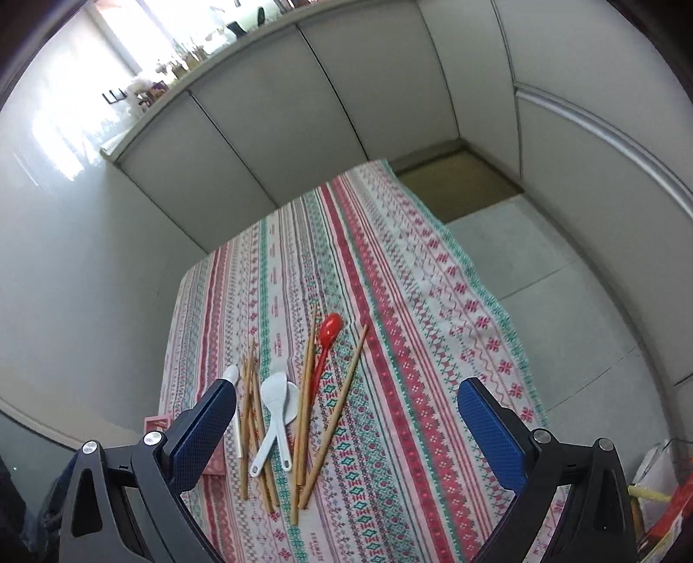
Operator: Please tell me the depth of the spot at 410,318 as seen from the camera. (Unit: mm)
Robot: roughly 315mm
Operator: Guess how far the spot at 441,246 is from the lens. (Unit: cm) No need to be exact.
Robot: roughly 36cm
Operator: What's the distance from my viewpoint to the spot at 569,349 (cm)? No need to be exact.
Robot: roughly 46cm
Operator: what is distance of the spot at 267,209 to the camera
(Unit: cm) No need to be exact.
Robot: roughly 101cm
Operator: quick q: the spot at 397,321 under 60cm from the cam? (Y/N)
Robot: Y
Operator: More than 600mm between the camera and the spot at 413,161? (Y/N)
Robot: Y
